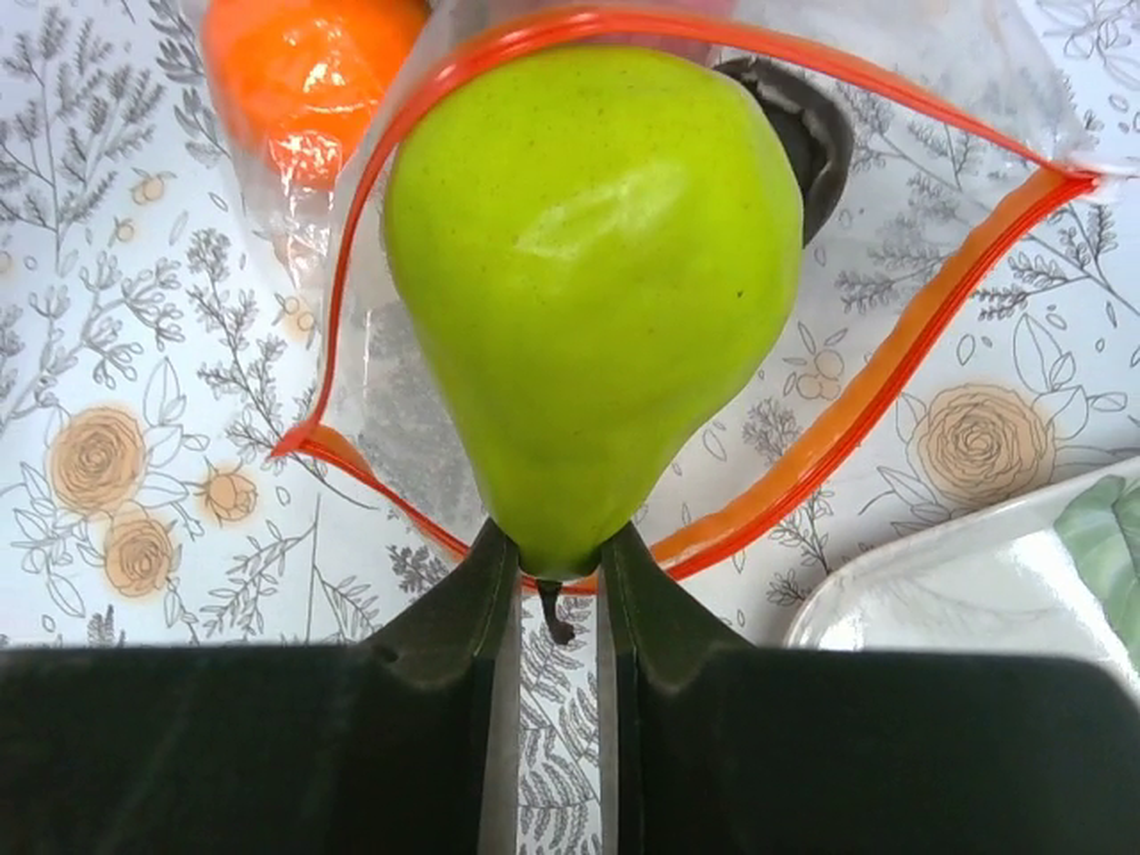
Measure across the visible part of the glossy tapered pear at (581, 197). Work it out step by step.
Real size ≈ 6.2 cm
Endpoints: (525, 60), (683, 443)
Size in pixels = sqrt((683 - 525)^2 + (443 - 60)^2) = 414 px
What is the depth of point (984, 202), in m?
0.226
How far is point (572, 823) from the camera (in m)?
0.210
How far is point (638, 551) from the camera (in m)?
0.114
